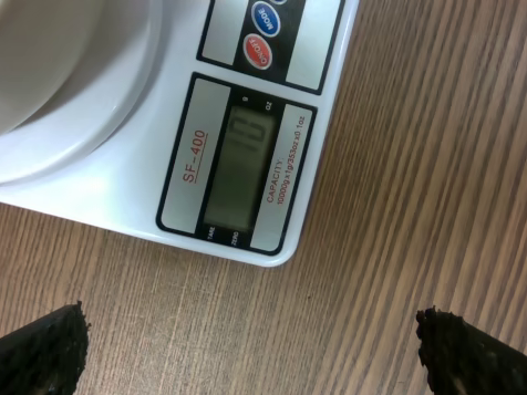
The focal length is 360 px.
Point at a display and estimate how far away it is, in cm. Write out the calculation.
Position in the image: (243, 167)
Edge pixels: (227, 227), (256, 111)
Apparent span = sqrt((256 - 227)**2 + (227 - 111)**2) = 120 px
Real span ~ 5.1 cm
Depth = focal length * real span / apparent span = 360 * 5.1 / 120 = 15.3 cm
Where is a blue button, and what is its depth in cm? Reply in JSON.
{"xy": [265, 16], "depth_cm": 15.2}
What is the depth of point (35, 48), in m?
0.084
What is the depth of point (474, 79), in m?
0.171
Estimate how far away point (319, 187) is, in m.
0.173
